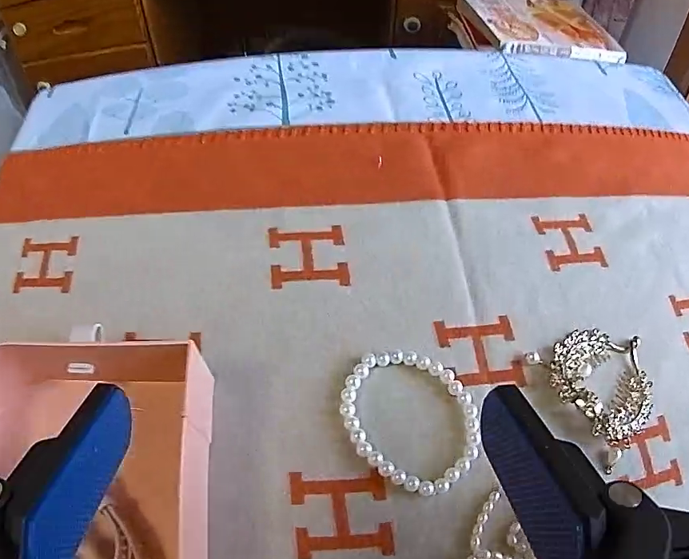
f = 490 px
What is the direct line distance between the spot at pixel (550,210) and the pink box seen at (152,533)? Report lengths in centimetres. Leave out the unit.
31.2
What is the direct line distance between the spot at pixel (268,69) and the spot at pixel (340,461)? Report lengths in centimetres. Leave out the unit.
32.2
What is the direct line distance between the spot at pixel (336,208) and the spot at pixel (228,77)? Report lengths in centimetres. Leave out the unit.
17.6
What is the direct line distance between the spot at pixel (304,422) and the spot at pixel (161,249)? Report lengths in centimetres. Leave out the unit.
14.0
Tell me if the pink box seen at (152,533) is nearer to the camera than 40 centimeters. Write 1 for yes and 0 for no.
1
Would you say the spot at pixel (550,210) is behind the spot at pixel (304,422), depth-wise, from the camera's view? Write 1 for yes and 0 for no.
1
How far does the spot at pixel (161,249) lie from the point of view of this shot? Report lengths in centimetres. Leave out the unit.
29.1
